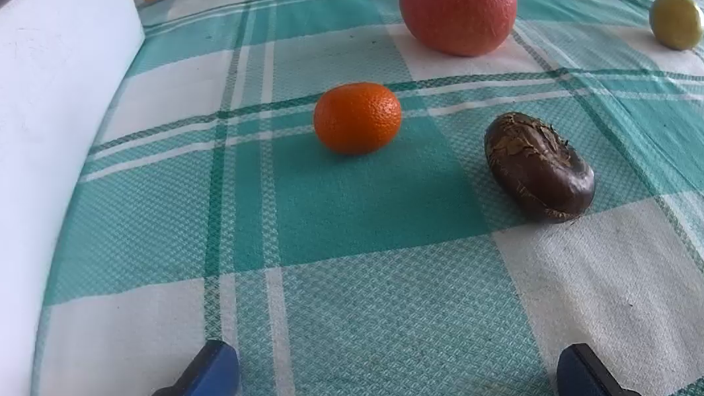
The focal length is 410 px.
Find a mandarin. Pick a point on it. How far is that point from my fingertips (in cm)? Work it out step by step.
Where the fingertips would meet: at (394, 339), depth: about 13.1 cm
Mandarin: at (358, 118), depth: about 15.0 cm
Ahead = object depth - fingertip depth = 15.0 - 13.1 = 1.9 cm
Right of the fingertips: about -1.3 cm
Down from the fingertips: about -7.8 cm
Distance = sqrt(ahead^2 + right^2 + down^2) = sqrt(1.9^2 + (-1.3)^2 + (-7.8)^2) = 8.1 cm
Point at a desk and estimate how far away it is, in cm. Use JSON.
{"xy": [400, 324], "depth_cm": 12.1}
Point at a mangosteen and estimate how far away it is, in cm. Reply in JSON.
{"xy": [539, 166], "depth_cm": 12.8}
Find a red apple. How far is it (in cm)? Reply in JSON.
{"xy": [457, 2], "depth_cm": 18.1}
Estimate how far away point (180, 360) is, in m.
0.112
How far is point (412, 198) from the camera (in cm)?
15.1
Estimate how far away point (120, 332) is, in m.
0.116
